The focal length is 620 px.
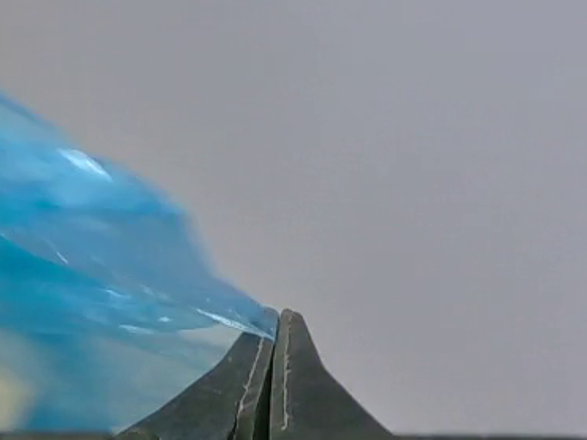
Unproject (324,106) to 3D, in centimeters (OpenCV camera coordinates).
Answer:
(2.4, -8.6, 47.7)

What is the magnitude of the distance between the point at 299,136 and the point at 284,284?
0.175 meters

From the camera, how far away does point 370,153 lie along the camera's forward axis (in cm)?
48.4

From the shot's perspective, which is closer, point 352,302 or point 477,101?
point 477,101

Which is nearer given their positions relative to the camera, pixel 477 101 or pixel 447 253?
pixel 477 101

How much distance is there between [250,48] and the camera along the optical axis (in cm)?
47.5

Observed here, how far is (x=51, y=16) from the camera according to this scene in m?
0.539

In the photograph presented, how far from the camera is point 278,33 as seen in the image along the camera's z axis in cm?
45.7

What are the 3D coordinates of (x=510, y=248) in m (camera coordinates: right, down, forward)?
(0.167, 0.022, 0.475)

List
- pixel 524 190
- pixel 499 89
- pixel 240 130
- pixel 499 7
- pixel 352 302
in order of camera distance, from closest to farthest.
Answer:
pixel 499 7 < pixel 499 89 < pixel 524 190 < pixel 240 130 < pixel 352 302

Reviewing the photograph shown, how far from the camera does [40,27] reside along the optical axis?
0.553 m

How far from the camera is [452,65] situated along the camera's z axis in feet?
1.358

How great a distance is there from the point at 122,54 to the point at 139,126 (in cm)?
7.0

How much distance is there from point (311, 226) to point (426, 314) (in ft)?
0.431

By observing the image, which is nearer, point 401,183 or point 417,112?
point 417,112

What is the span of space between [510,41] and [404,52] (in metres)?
0.069

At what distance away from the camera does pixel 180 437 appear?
0.076 metres

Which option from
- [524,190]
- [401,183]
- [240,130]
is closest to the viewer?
[524,190]

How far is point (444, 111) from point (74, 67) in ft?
1.094

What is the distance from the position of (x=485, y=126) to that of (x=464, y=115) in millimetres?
16

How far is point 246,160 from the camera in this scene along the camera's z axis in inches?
21.43

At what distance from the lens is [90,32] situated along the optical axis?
0.532 meters

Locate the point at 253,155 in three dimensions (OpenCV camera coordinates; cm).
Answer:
(-3.4, -5.5, 53.7)
